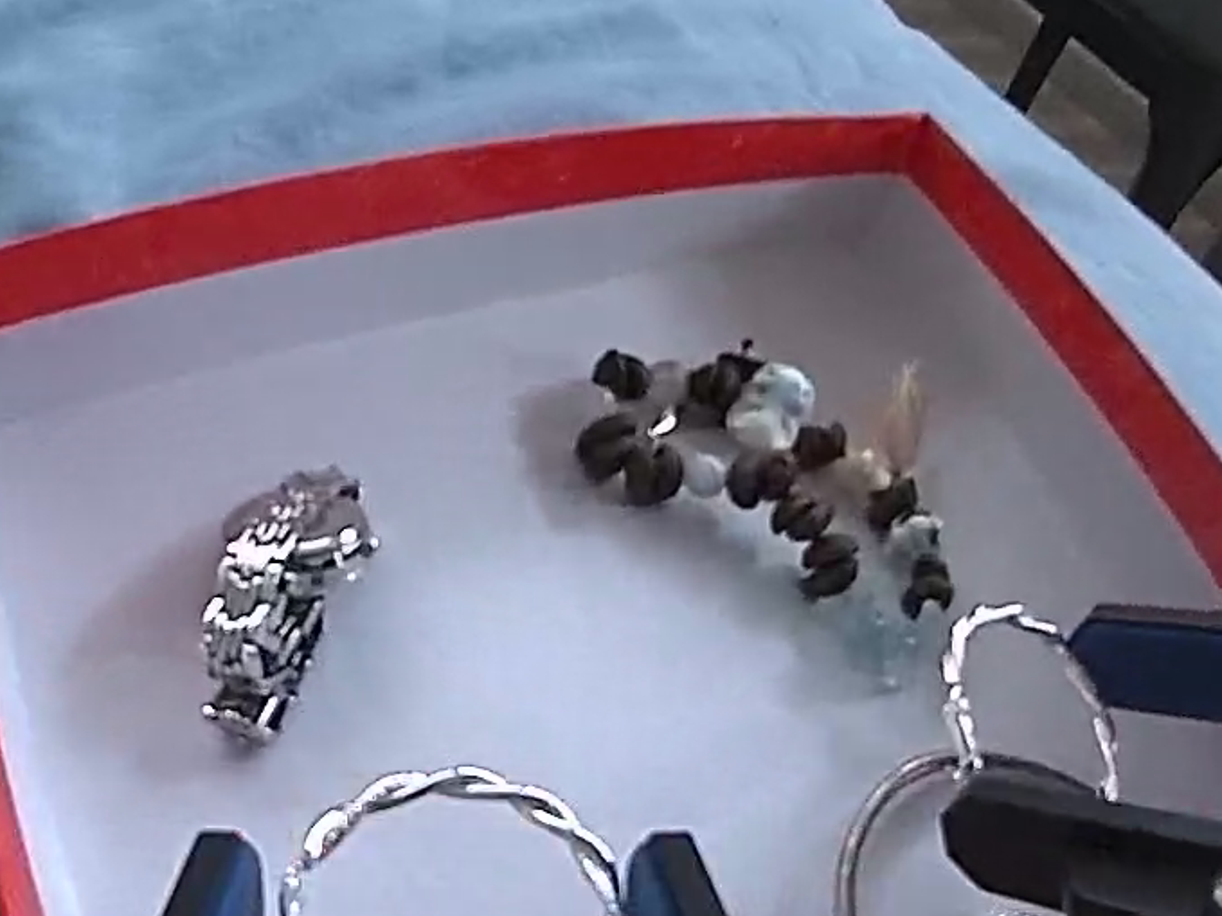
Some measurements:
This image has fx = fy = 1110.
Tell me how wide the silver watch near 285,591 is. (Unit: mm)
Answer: 18 mm
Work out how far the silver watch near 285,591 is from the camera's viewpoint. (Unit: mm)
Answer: 161 mm
